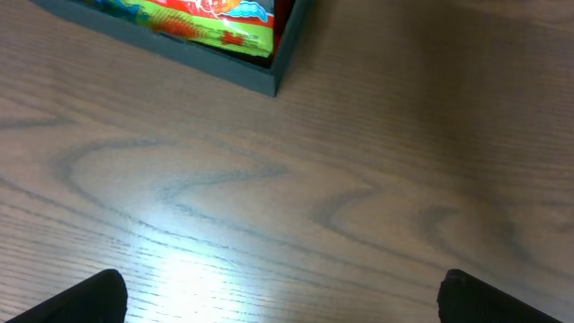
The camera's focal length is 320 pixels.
Operator: Quick check: fingertips to the gummy bag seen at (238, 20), along the approach axis, how far? (in centimeters)
Robot: about 15.5 cm
Operator: What side-to-side motion aligns the claw with the gummy bag? (in centimeters)
Robot: 2.8 cm to the left
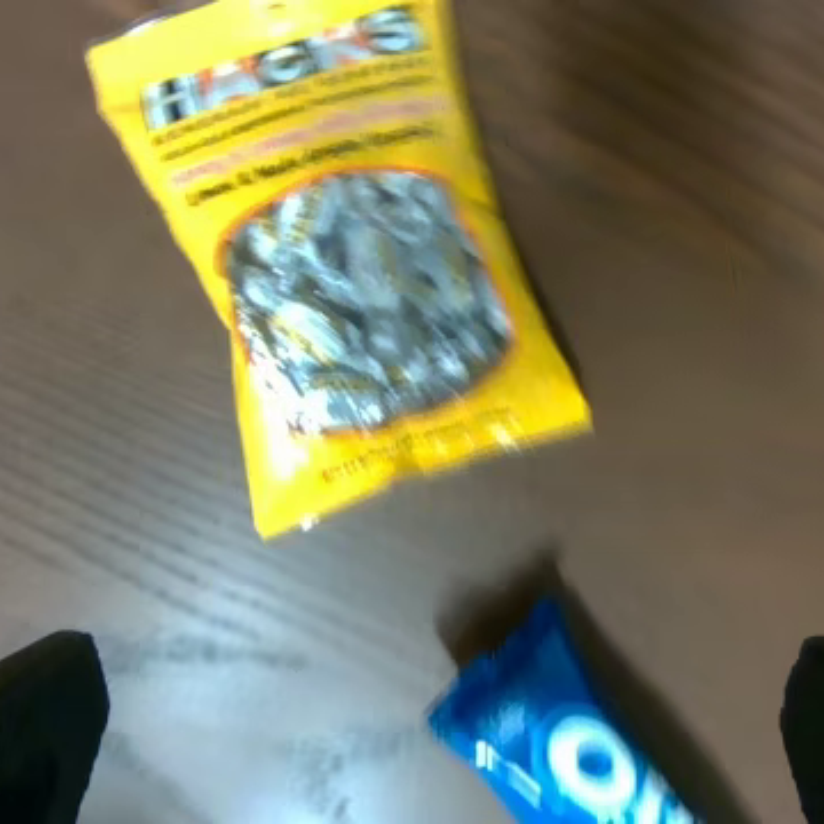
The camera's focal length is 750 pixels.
Operator: Quick check: fingertips to the yellow snack packet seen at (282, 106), along the approach axis, how far? (in centimeters)
Robot: about 17.1 cm
Operator: What side-to-side motion aligns the claw with the yellow snack packet? (in centimeters)
Robot: 4.6 cm to the left
